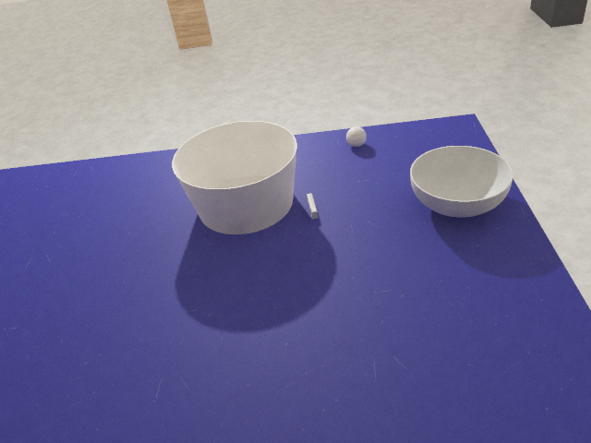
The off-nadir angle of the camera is 51 deg.
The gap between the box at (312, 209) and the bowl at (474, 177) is 16.1 cm.
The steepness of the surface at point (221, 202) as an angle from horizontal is 79 deg.
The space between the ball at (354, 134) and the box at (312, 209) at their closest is 17.1 cm.
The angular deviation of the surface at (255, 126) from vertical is 11 deg.
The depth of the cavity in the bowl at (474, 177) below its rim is 6.0 cm.
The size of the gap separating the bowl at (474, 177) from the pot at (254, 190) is 19.0 cm.
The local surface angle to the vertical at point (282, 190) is 11 deg.
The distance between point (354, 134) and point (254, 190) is 30.3 cm.
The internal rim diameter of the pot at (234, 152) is 20.9 cm.
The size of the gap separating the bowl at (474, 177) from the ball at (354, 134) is 16.7 cm.
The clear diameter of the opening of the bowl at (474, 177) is 15.3 cm.
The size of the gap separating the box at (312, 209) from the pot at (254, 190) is 2.3 cm.
